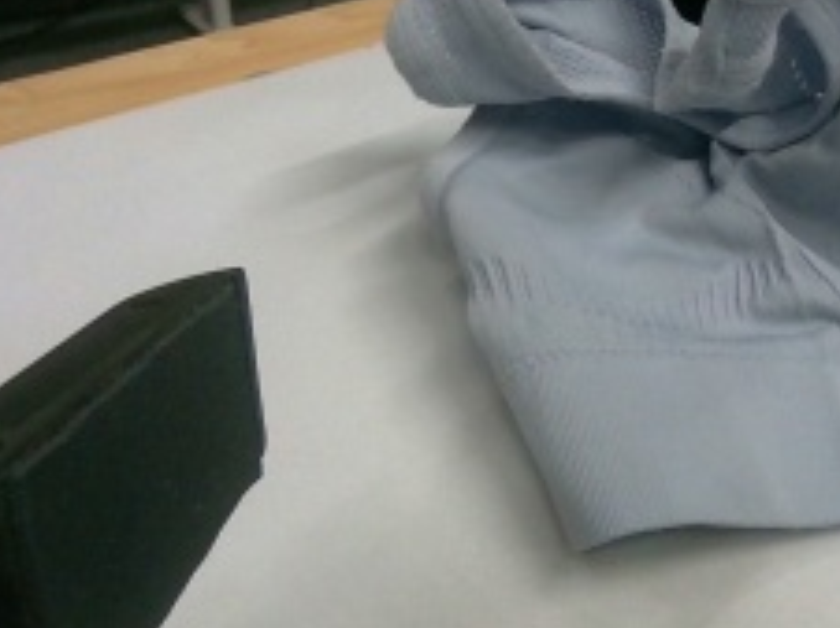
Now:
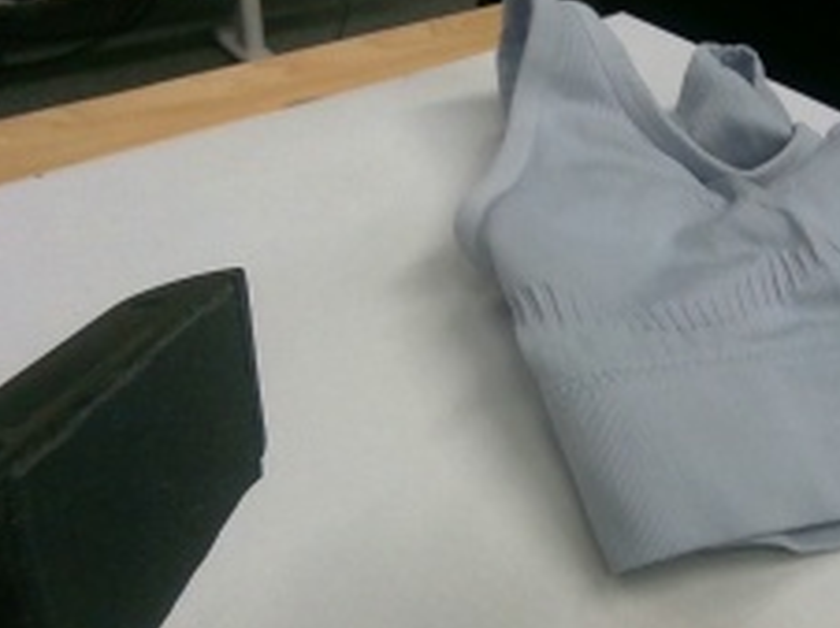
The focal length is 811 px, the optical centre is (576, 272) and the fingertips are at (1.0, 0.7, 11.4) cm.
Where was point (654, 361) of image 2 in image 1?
[610, 338]
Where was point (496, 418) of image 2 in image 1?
[453, 394]
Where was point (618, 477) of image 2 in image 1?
[577, 455]
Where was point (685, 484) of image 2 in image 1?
[645, 463]
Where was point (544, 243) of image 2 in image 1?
[499, 217]
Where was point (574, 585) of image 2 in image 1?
[541, 565]
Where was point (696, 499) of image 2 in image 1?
[657, 478]
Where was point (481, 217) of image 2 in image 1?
[441, 188]
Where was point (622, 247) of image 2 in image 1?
[584, 221]
